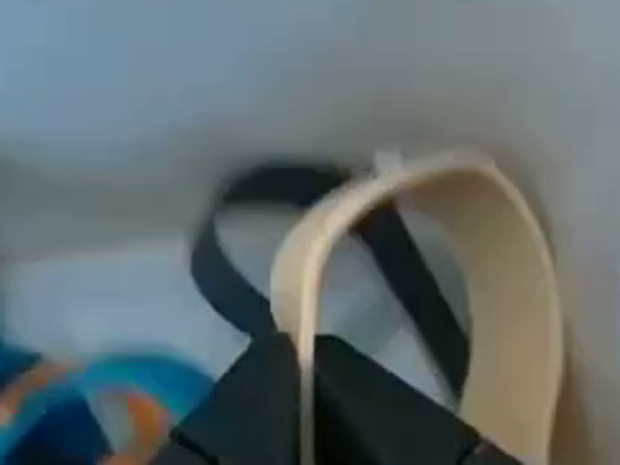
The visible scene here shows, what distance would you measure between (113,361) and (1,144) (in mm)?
42

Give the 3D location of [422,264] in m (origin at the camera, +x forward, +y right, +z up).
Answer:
(0.145, 0.019, -0.005)

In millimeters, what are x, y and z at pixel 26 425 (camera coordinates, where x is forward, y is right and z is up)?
(129, -46, -31)

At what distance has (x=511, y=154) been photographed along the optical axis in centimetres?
12.9

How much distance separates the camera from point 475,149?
0.13m

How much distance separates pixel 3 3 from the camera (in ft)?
0.33

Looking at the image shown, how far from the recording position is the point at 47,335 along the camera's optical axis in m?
0.15

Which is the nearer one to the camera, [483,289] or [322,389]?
[322,389]

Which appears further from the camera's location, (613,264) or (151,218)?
(151,218)

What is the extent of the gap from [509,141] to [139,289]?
0.228 ft

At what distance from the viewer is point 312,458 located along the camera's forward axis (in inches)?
3.72

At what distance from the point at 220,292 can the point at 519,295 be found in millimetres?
50

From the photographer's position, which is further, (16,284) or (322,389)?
(16,284)

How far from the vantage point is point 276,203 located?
0.14m

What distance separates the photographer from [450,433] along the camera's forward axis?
7.8 centimetres

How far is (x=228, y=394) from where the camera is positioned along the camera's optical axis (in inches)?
3.32

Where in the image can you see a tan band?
[506,310]
